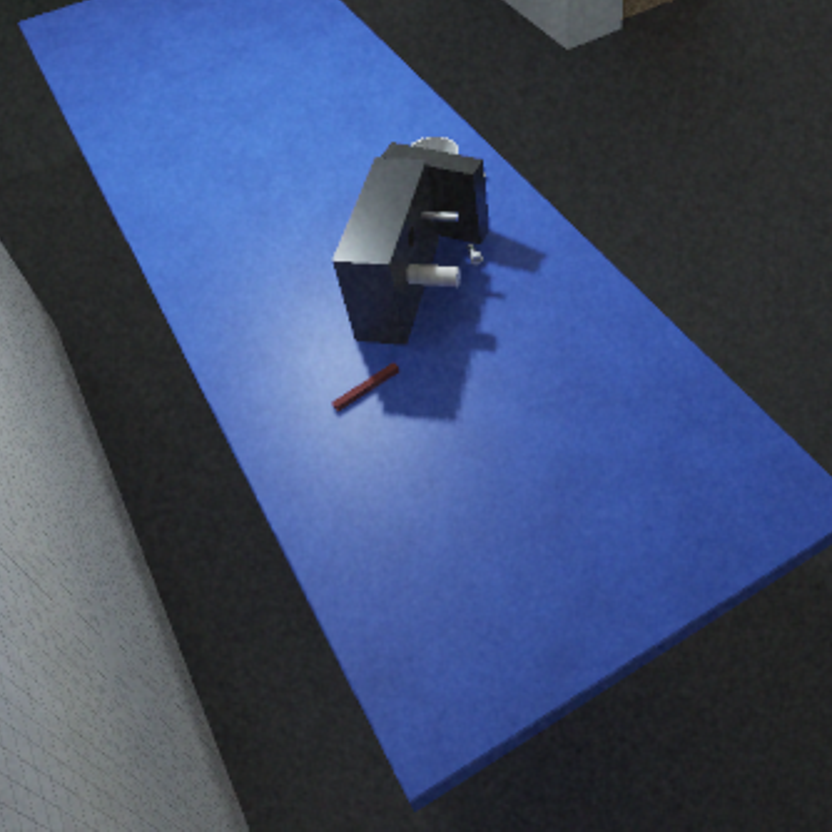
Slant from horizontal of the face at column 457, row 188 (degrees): 90
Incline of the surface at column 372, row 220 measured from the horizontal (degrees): 0
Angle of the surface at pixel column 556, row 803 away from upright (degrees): 90
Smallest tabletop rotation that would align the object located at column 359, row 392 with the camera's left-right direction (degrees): 37
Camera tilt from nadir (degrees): 38
